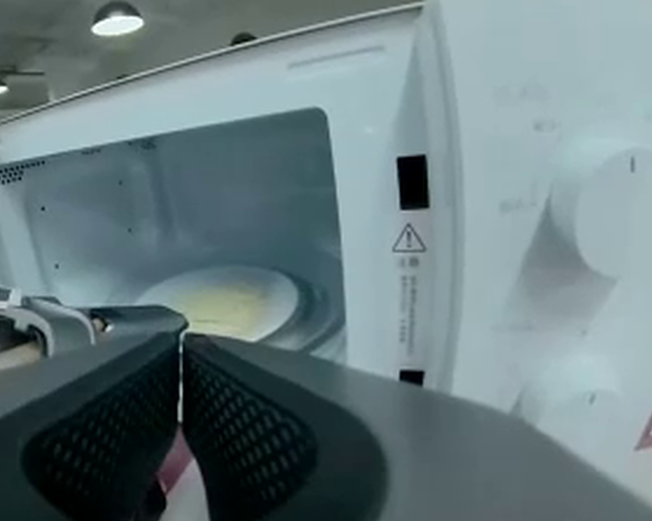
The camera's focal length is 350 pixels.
Q: Compute the depth difference, pixel column 171, row 183 minus pixel column 370, row 253. Report lengths in inches. Round it.
A: 11
Q: Compute the norm of the vector from pixel column 171, row 183 to pixel column 356, row 195. Report lengths in inches. Round it.
A: 15
Q: Seen from the camera, which is farther off, pixel column 368, row 339 or pixel column 356, row 195?
A: pixel column 368, row 339
Q: I'm trying to tell which is farther from the camera, pixel column 12, row 132 or pixel column 459, row 148.
A: pixel column 12, row 132
Q: Distance of pixel column 496, row 160 from the lens, in inches? Round it.
A: 4
